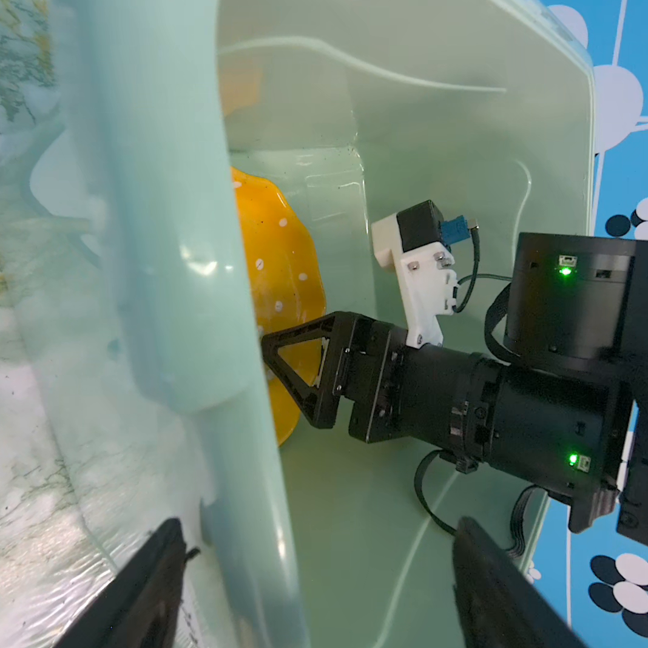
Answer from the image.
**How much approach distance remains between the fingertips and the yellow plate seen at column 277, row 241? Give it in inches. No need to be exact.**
I'd say 8 in.

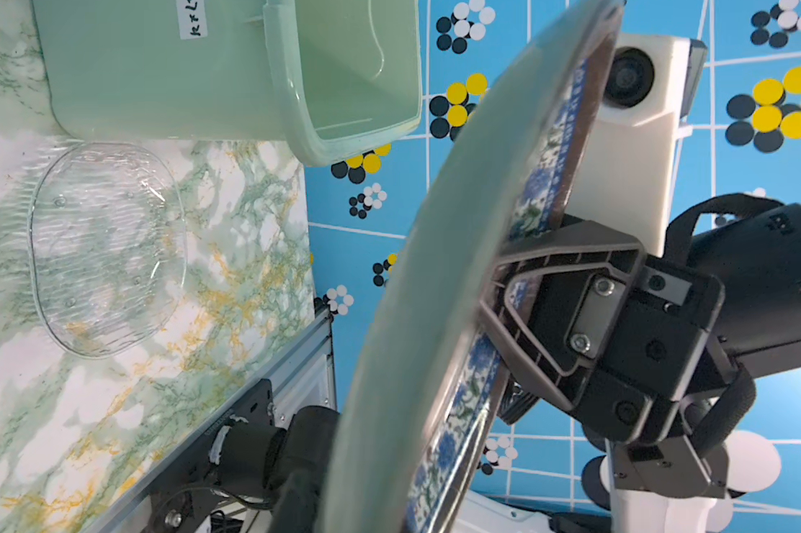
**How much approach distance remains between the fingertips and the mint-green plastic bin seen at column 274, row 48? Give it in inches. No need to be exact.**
I'd say 7 in.

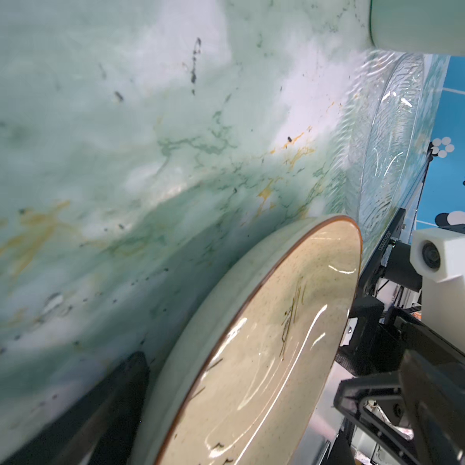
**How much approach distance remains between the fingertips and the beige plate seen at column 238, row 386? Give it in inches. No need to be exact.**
I'd say 1 in.

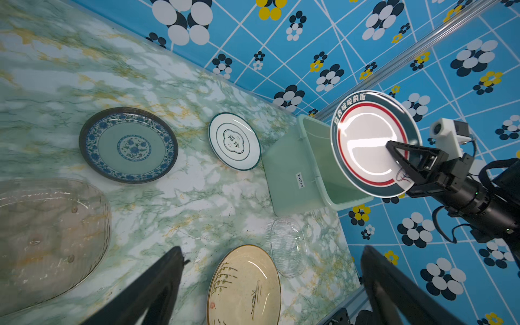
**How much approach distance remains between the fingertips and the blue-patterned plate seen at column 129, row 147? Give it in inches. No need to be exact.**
I'd say 10 in.

